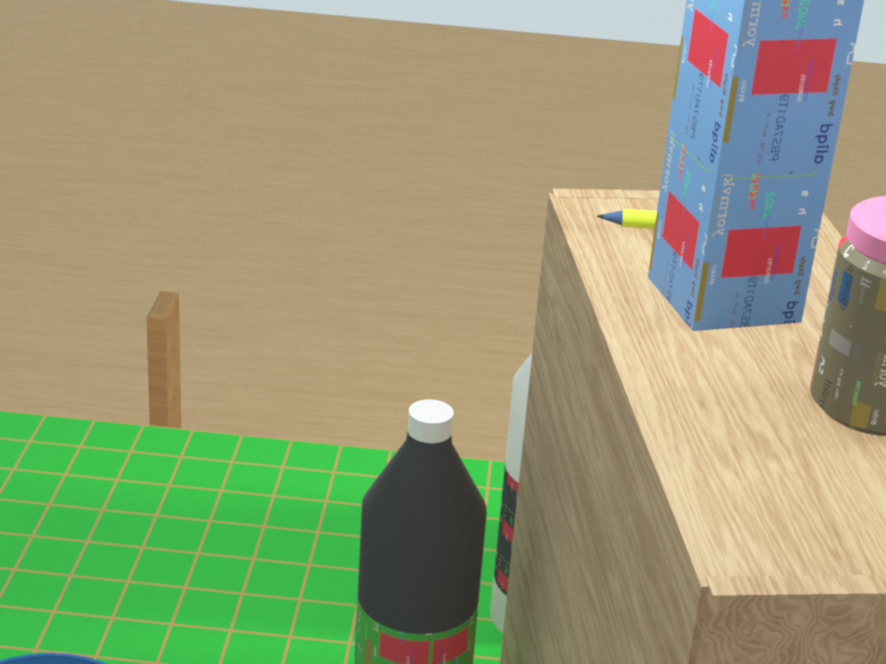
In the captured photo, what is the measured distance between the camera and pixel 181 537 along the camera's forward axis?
1.453 metres

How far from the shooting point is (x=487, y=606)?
1.393m

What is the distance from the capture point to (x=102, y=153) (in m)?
4.365

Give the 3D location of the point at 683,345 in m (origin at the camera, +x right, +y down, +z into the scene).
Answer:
(0.138, 0.008, 0.914)

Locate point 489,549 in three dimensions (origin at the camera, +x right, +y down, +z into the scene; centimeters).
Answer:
(4.3, 20.1, 146.7)

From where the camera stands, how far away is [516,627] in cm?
121.2

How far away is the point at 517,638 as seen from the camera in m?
1.207

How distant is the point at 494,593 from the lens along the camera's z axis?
4.476 ft

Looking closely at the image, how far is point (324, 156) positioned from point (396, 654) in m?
3.410

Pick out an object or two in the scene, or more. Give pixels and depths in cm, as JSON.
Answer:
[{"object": "bottle", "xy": [420, 551], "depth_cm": 107.9}]

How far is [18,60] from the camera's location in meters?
4.971

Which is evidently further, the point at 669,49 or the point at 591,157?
the point at 669,49

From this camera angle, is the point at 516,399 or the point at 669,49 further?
the point at 669,49

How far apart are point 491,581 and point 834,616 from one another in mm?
722

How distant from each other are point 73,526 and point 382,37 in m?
4.120

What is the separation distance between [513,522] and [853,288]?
0.550 m

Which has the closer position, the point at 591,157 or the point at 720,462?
the point at 720,462

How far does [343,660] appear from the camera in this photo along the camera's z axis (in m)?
1.318
